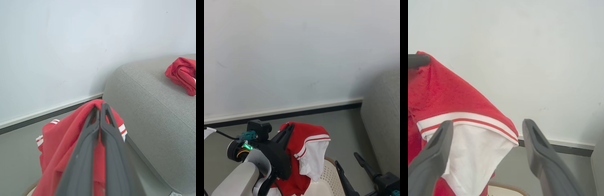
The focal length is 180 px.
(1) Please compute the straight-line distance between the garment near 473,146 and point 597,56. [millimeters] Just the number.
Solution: 545
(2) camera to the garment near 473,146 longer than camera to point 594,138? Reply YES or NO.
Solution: NO
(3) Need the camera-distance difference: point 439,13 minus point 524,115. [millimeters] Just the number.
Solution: -105
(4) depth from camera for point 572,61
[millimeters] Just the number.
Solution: 617
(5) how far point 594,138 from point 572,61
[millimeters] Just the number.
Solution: 337
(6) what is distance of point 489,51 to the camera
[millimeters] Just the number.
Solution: 660
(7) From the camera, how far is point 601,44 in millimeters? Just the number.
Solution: 577
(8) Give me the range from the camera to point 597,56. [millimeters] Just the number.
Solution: 595
